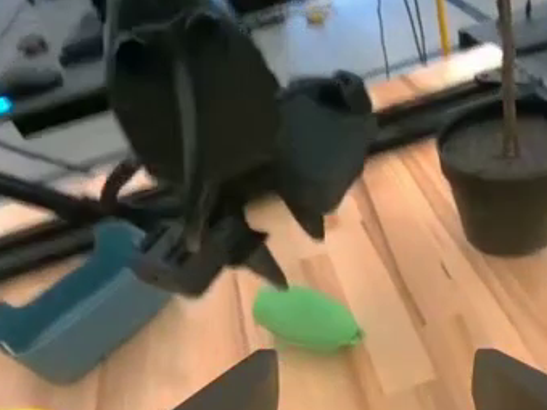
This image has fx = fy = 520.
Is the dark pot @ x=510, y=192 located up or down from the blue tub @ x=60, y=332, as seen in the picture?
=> up
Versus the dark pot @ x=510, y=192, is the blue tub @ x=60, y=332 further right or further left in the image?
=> left
